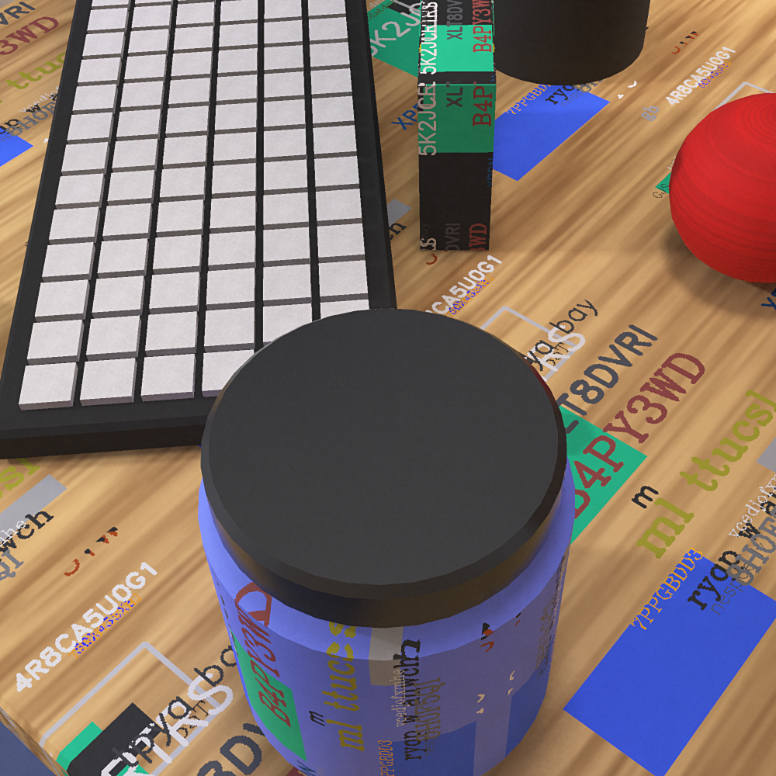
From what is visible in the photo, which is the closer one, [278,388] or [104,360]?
[278,388]

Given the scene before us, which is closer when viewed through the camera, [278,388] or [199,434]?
[278,388]

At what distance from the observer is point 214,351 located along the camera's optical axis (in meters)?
0.38

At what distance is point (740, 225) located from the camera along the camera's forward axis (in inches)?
14.61

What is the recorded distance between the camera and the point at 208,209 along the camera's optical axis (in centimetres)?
42.1

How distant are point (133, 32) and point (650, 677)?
0.34 m

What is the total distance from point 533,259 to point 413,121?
0.09m

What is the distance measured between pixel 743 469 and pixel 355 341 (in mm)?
155

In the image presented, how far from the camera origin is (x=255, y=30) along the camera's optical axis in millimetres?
491

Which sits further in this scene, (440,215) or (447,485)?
(440,215)

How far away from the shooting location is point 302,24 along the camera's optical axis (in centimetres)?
49.8

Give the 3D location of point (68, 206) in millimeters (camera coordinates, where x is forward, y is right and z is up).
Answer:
(423, -117, 66)

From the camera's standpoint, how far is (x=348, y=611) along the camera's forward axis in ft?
0.73

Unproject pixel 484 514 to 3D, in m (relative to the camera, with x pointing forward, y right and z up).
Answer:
(0.228, 0.019, -0.025)

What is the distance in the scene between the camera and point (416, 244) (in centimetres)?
42.6

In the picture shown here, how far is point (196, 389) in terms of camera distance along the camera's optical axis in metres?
0.36

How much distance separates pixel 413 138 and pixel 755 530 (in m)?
0.21
